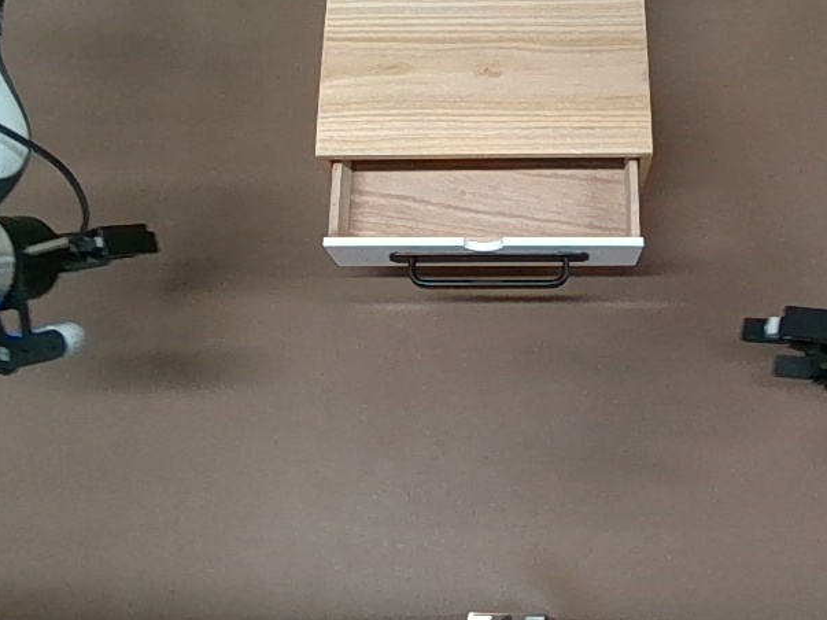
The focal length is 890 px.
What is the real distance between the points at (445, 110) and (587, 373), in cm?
35.9
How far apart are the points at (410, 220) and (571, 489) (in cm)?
35.5
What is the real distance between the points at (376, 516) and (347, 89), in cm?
47.6
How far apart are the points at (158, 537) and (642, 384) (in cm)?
57.4
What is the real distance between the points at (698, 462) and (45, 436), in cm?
75.4
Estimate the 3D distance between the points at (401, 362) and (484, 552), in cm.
23.6
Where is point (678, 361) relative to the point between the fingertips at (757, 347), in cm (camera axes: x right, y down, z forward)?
-3.8, 4.5, 21.4
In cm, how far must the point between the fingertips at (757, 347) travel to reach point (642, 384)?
23.3
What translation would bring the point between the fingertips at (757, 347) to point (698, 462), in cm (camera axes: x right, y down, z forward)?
-2.1, 15.6, 17.8
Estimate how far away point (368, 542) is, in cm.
100.0
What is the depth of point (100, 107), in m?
1.177
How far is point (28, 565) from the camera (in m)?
0.991
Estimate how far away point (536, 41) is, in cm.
95.6
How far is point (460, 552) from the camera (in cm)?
99.3
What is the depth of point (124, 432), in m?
1.035
